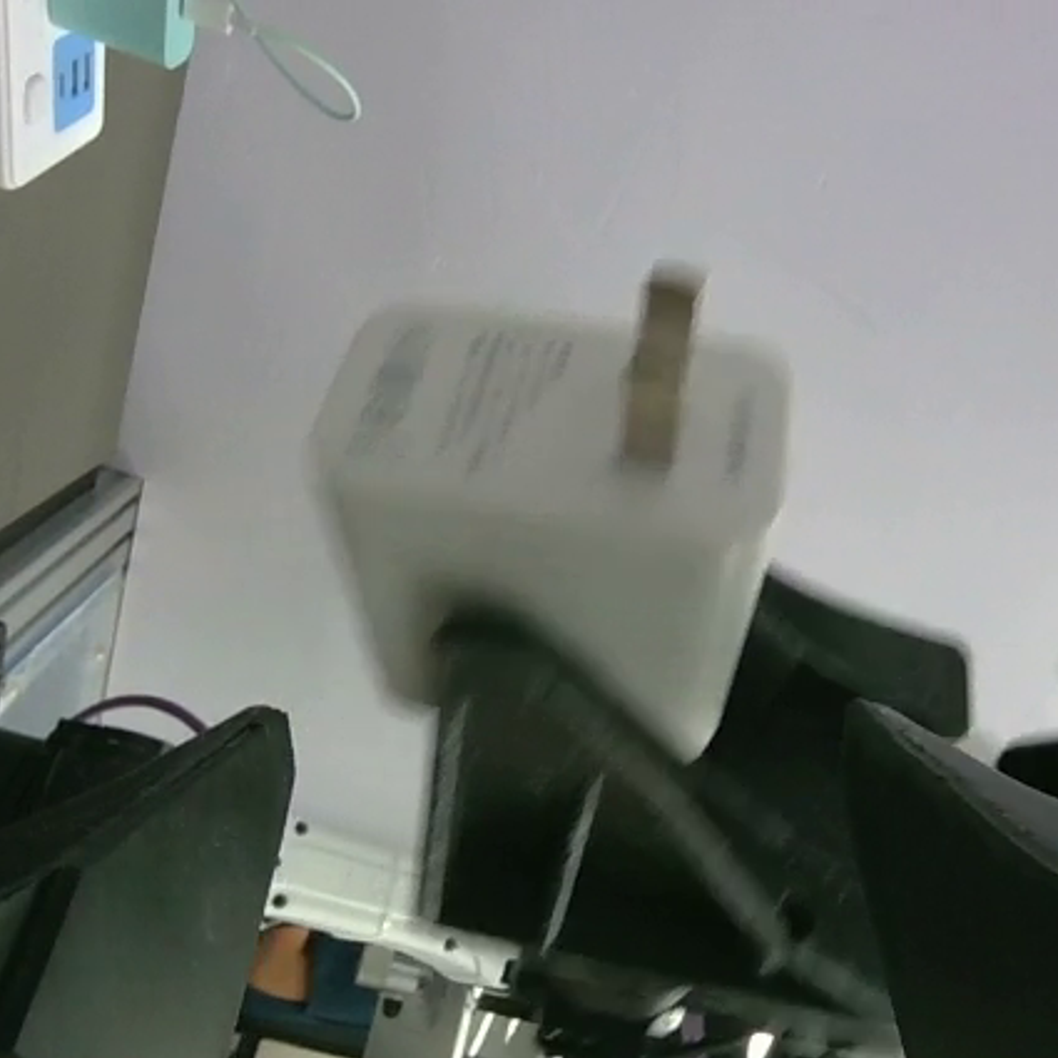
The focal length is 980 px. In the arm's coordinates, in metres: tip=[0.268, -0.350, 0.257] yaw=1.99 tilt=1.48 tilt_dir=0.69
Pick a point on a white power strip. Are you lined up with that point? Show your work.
White power strip: pixel (13, 85)
Going straight down, the gripper lands at: (561, 723)
Offset right in the image ≈ 0.004 m
Offset up in the image ≈ -0.261 m (measured parallel to the ground, though from here the point appears above the landing spot)
Image right, in the arm's axes = (cos(yaw), sin(yaw)) = (cos(1.99), sin(1.99)) = (-0.407, 0.913)
Image up, in the arm's axes = (-sin(yaw), cos(yaw)) = (-0.913, -0.407)
Move = offset right × image right + offset up × image up = 0.004 × (-0.407, 0.913) + (-0.261) × (-0.913, -0.407) = (0.237, 0.110) m
New position = tip + move = (0.268, -0.350) + (0.237, 0.110) = (0.505, -0.240) m
Distance to move = √(0.237² + 0.110²) = 0.261 m
Lined up (within 0.02 m)? 0.261 ≥ 0.02, so no
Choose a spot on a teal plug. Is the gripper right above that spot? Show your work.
Teal plug: pixel (135, 36)
Going straight down, the gripper lands at: (561, 723)
Offset right in the image ≈ 0.029 m (measured parallel to the ground, though from here the point appears left of the landing spot)
Offset up in the image ≈ -0.280 m (measured parallel to the ground, though from here the point appears above the landing spot)
Image right, in the arm's axes = (cos(yaw), sin(yaw)) = (cos(1.99), sin(1.99)) = (-0.407, 0.913)
Image up, in the arm's axes = (-sin(yaw), cos(yaw)) = (-0.913, -0.407)
Move = offset right × image right + offset up × image up = 0.029 × (-0.407, 0.913) + (-0.280) × (-0.913, -0.407) = (0.244, 0.140) m
New position = tip + move = (0.268, -0.350) + (0.244, 0.140) = (0.512, -0.210) m
Distance to move = √(0.244² + 0.140²) = 0.281 m
Lined up (within 0.02 m)? 0.281 ≥ 0.02, so no
